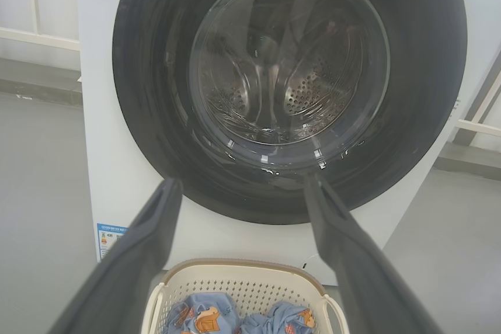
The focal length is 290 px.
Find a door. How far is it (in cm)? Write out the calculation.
Pixel: (427, 73)
Edges: (114, 76), (462, 76)
Size in the image = 462 − 114 = 348 px
Physical size ≈ 46.2 cm
Depth = focal length × physical size / size in the image = 290 × 46.2 / 348 = 38.5 cm
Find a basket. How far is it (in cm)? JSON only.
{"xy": [240, 265], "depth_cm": 52.7}
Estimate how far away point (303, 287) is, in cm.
52.0
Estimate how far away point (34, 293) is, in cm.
52.2
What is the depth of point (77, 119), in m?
1.046
